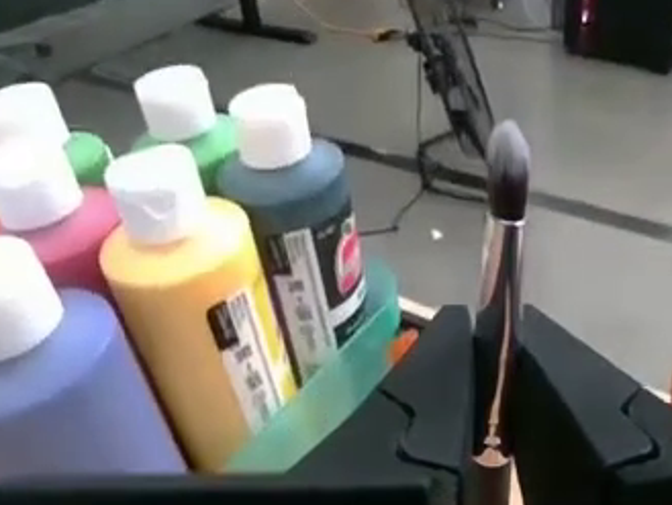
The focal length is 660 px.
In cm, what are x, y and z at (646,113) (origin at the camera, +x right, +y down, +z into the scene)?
(108.0, -48.3, 215.5)

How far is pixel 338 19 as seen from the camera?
10.509ft

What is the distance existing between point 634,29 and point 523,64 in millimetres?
448

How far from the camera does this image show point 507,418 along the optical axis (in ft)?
0.297

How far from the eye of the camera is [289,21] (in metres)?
3.253

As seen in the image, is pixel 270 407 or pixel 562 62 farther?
pixel 562 62

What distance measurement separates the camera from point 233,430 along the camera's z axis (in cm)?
25.6

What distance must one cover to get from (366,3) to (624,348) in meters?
2.504

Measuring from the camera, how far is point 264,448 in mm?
259

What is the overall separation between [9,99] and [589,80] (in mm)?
2466

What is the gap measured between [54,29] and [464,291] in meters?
2.853

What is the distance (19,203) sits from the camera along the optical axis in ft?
0.772

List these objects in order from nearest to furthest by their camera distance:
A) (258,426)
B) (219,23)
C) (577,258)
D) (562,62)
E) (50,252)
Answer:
(50,252)
(258,426)
(577,258)
(562,62)
(219,23)

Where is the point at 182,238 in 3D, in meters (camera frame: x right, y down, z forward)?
(-0.048, -0.005, 0.223)

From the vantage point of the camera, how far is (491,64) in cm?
263.3

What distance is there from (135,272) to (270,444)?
0.283ft

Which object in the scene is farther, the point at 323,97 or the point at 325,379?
the point at 323,97

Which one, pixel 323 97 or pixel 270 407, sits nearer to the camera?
pixel 270 407

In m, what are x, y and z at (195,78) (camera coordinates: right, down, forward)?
(-0.056, -0.071, 0.277)

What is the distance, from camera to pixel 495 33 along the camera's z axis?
2882 mm

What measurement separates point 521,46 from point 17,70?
2.205 m

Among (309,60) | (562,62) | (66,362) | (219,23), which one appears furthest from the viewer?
(219,23)

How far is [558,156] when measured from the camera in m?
2.027
